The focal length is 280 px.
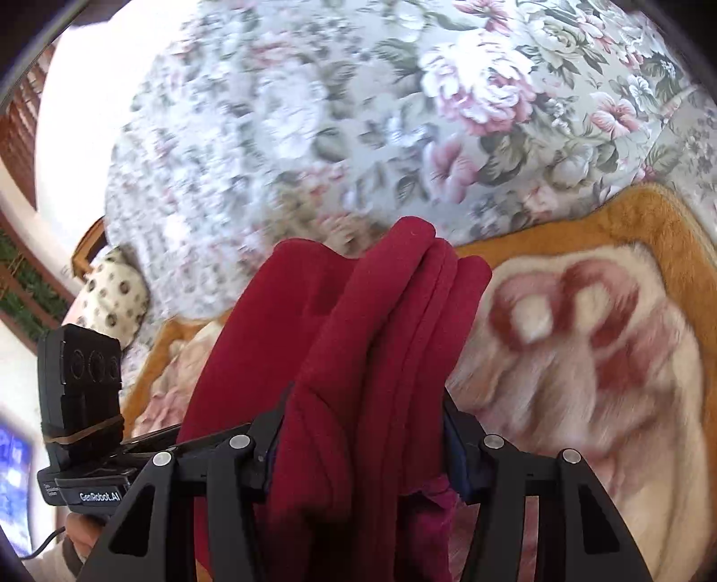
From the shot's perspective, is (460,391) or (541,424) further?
(460,391)

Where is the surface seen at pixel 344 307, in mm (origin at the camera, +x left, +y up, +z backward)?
(6, 4, -104)

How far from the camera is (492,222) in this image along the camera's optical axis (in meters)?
0.259

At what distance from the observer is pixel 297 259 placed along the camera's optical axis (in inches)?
8.10

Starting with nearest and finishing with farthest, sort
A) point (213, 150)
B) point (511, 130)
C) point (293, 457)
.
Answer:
point (293, 457), point (511, 130), point (213, 150)

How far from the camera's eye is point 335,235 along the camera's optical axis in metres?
0.339

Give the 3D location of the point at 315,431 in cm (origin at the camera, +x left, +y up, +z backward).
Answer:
(1.4, -3.5, -7.9)

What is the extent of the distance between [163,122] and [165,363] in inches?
22.34

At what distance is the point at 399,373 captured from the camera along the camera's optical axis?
9.6 centimetres

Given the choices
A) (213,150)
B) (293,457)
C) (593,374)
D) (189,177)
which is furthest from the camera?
(189,177)

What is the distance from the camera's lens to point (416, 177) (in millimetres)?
259

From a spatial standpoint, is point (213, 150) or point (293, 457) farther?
point (213, 150)

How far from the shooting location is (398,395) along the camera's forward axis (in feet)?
0.305

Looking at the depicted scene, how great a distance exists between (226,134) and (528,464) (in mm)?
483

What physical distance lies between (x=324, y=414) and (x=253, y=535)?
0.045 m

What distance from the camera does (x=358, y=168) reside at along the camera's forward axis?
27.8cm

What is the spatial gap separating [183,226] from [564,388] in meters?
0.637

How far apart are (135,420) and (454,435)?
750mm

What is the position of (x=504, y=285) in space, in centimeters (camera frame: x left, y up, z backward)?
(-12.7, 2.8, -21.8)

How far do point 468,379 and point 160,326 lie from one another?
30.88 inches

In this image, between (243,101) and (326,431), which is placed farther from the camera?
(243,101)

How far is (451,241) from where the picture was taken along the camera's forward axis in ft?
0.966

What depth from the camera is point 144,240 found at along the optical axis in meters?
0.542
